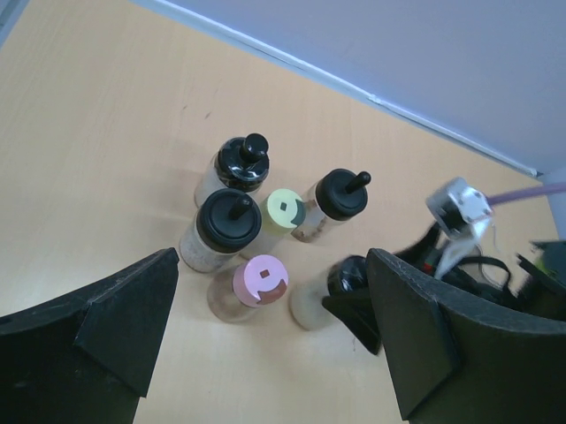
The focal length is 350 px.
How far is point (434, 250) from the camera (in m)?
0.309
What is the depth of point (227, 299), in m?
0.399
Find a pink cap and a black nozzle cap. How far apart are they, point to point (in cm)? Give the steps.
Pink cap: at (260, 280), depth: about 32.9 cm
Black nozzle cap: at (254, 147), depth: about 33.6 cm
Offset across the image: about 12.7 cm
Depth offset = 33.6 - 32.9 = 0.7 cm
Total distance = sqrt(offset across the image^2 + depth offset^2) = sqrt(12.7^2 + 0.7^2) = 12.7 cm
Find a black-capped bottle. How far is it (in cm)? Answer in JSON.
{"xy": [239, 167], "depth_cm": 35.5}
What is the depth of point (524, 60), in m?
0.601
